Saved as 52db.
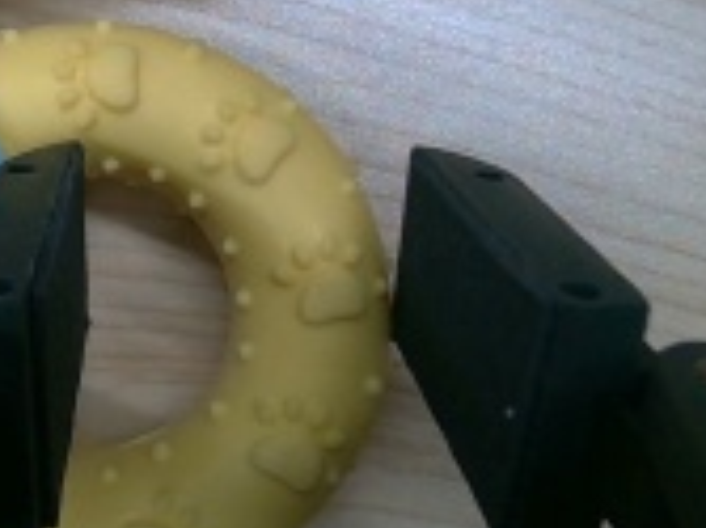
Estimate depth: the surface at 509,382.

0.078 m

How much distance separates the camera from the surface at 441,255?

0.088 m

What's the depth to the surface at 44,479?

0.072 m

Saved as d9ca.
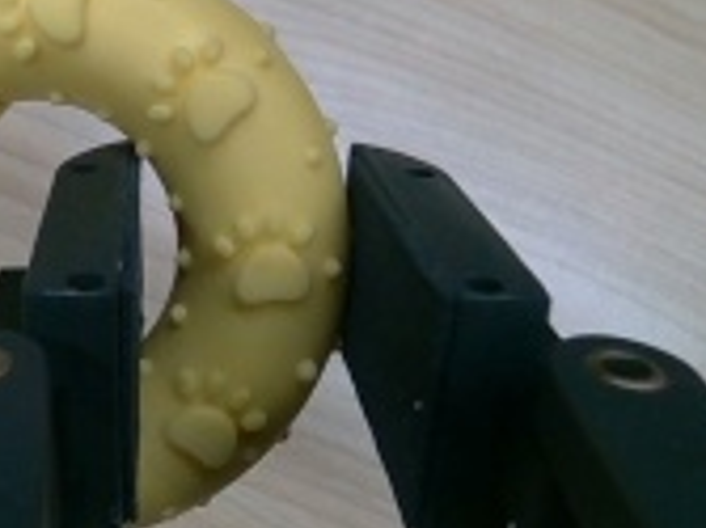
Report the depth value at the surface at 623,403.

0.073 m

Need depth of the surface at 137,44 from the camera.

0.087 m

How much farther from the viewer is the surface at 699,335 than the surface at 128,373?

0.170 m

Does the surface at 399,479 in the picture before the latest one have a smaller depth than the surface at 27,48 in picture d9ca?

no

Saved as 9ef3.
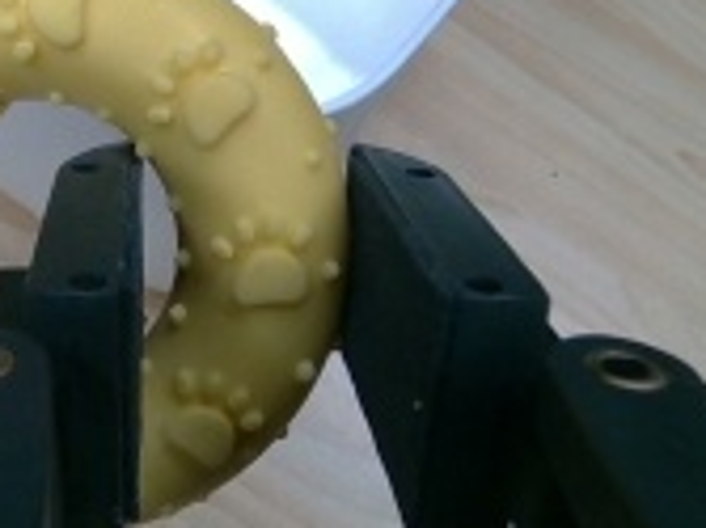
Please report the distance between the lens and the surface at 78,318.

0.074 m

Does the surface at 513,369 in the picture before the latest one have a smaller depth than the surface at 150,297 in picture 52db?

yes

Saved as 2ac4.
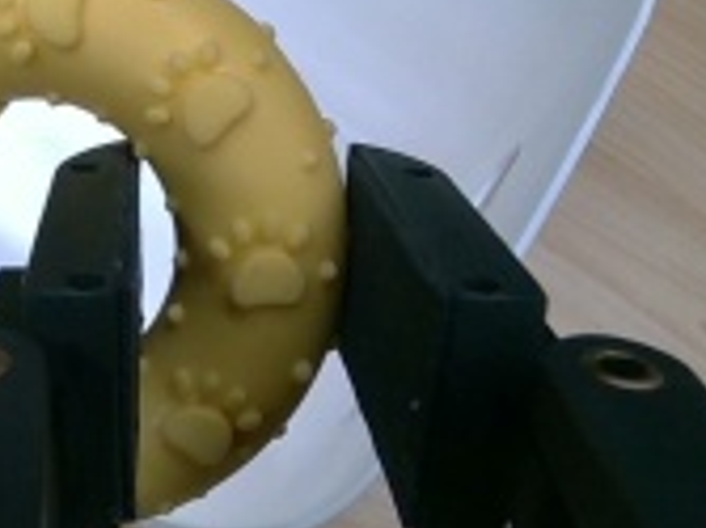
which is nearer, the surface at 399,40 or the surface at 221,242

the surface at 221,242

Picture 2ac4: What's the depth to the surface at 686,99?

0.386 m

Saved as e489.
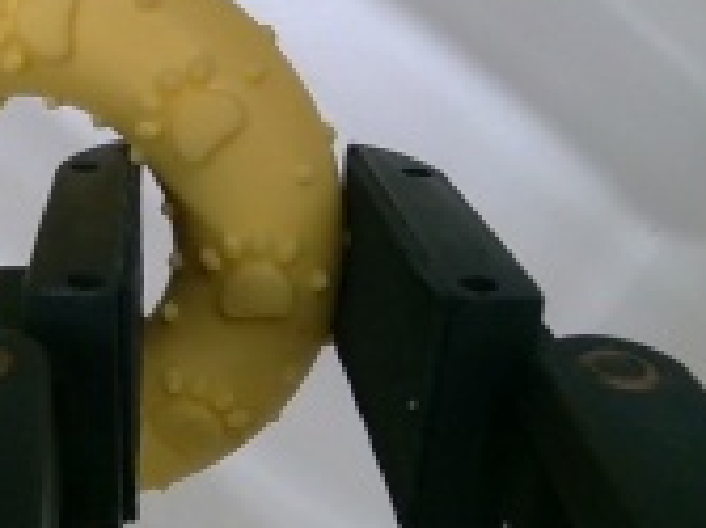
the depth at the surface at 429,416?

0.080 m

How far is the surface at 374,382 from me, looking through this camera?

0.091 m

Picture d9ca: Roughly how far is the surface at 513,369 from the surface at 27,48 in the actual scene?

0.054 m

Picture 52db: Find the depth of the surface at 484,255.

0.081 m

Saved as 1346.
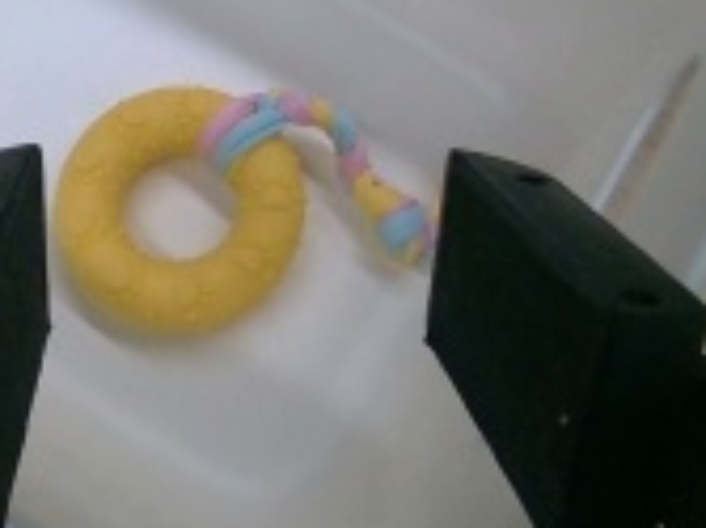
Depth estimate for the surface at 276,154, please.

0.249 m

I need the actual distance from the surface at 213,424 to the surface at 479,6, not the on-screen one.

0.140 m

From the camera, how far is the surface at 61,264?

0.251 m

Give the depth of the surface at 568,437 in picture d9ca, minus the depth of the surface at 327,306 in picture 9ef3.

-0.025 m

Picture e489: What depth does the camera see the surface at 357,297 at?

0.096 m

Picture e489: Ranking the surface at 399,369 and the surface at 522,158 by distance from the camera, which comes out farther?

the surface at 522,158

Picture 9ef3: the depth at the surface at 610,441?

0.068 m

